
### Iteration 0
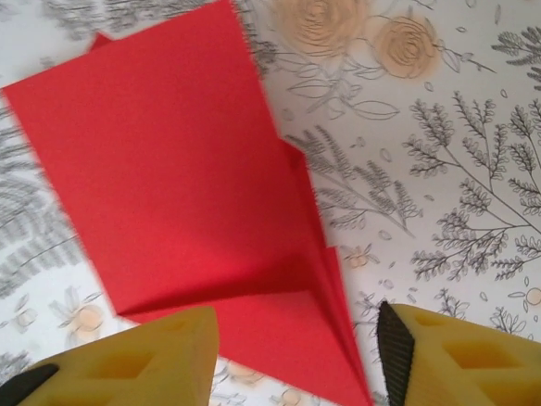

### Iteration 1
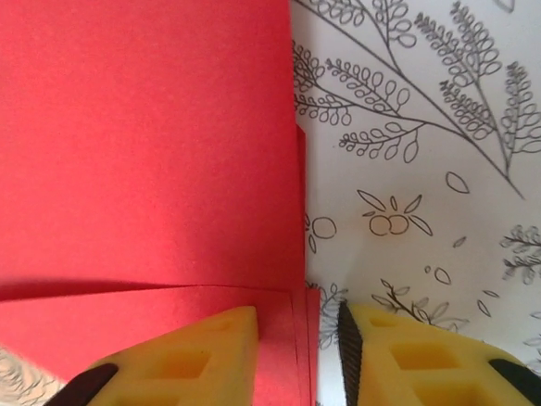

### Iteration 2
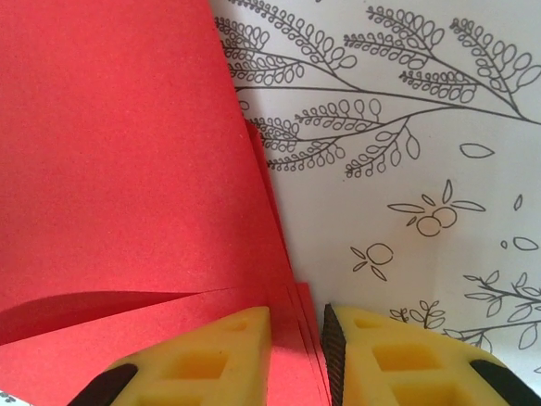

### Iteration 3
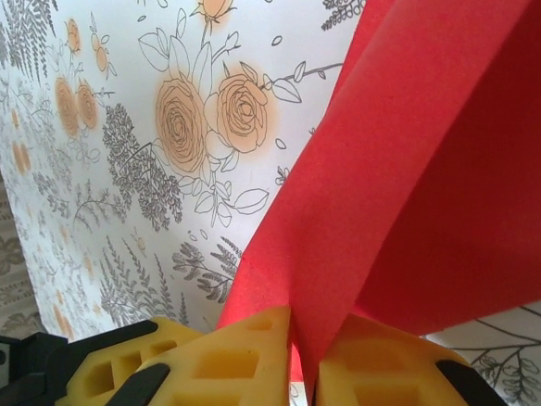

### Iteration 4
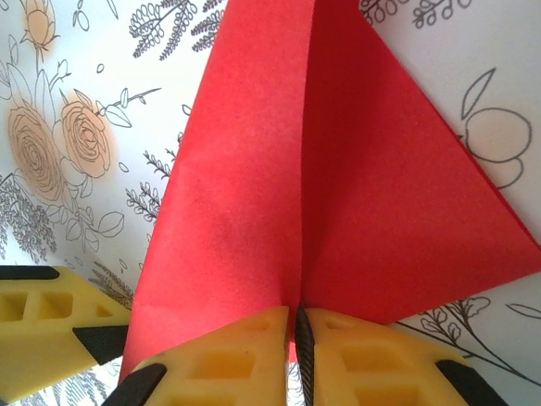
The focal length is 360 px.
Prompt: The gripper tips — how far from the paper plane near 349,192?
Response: 4.3 cm

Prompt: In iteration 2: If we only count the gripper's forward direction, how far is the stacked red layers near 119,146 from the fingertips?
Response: 1.2 cm

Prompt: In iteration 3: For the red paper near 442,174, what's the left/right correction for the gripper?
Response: 2.8 cm to the right

